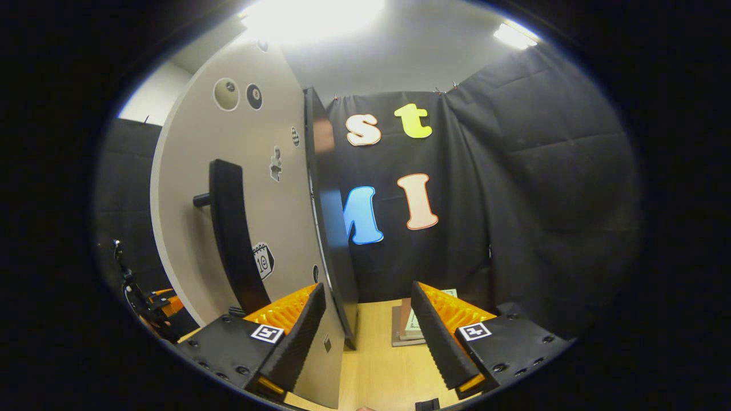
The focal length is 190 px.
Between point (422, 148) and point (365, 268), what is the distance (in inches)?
29.44

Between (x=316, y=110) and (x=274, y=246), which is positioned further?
(x=316, y=110)

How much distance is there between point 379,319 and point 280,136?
2.451ft

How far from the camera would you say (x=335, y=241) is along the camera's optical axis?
17.98 inches

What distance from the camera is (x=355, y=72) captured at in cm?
96.8

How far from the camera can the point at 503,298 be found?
0.546 m

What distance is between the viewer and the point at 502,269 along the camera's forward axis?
1.899 feet

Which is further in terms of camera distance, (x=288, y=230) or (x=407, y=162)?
(x=407, y=162)

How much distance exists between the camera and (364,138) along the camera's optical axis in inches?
35.37

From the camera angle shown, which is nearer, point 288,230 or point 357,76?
point 288,230

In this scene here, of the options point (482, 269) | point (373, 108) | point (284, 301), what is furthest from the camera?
point (373, 108)

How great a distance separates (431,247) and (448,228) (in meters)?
0.133

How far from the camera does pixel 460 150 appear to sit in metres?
0.820

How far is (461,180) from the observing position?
814mm

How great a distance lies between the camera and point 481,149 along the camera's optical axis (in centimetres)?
69.3

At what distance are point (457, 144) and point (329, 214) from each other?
0.807 m

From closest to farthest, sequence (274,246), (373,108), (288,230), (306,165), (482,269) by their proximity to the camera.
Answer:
(274,246), (288,230), (306,165), (482,269), (373,108)

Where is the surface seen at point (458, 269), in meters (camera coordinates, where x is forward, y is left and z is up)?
(0.797, -0.470, -0.347)

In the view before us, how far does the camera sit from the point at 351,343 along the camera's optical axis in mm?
410

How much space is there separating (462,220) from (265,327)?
2.982 feet

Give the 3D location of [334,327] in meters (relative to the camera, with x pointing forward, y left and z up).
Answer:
(0.329, 0.073, -0.306)

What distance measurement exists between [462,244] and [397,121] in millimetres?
818

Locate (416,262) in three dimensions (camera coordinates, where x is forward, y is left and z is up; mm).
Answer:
(829, -244, -294)
